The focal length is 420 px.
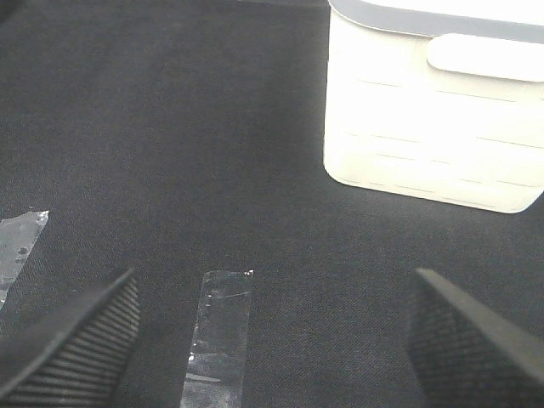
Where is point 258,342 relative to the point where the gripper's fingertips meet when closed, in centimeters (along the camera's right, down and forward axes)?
(-1.1, 9.3, 22.7)

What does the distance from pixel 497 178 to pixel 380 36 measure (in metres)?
0.187

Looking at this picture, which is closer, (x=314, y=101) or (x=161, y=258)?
(x=161, y=258)

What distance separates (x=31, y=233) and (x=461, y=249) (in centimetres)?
40.9

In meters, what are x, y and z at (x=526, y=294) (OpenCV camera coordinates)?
(0.224, 0.093, 0.378)

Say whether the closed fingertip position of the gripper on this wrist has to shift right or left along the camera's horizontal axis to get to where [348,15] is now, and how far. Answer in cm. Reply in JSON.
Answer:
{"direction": "right", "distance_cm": 5.4}

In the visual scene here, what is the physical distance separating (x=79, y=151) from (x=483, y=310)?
0.471 meters

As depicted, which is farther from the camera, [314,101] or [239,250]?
[314,101]

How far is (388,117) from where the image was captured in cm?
36.6

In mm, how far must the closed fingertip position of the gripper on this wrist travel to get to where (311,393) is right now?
240

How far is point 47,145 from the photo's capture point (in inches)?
19.07

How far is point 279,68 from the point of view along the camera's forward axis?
0.585m

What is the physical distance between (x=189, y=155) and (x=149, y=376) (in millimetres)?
234

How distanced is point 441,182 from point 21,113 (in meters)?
0.485

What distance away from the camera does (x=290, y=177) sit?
18.15 inches

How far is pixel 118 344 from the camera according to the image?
0.105 metres

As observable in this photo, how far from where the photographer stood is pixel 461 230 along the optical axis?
0.420 metres

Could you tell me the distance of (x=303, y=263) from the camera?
15.51 inches

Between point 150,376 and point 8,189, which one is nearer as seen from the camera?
point 150,376

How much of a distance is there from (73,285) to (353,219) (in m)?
0.266

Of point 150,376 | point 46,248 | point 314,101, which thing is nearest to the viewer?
point 150,376

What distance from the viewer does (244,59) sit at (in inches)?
23.42

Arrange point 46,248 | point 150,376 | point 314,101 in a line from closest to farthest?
1. point 150,376
2. point 46,248
3. point 314,101

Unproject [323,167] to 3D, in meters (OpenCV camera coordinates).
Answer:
(0.057, -0.024, 0.471)

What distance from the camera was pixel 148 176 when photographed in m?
0.458

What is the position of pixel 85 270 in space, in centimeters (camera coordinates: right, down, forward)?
(-16.8, 7.4, 38.6)

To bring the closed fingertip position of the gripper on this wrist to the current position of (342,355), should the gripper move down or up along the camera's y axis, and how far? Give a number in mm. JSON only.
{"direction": "down", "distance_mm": 102}
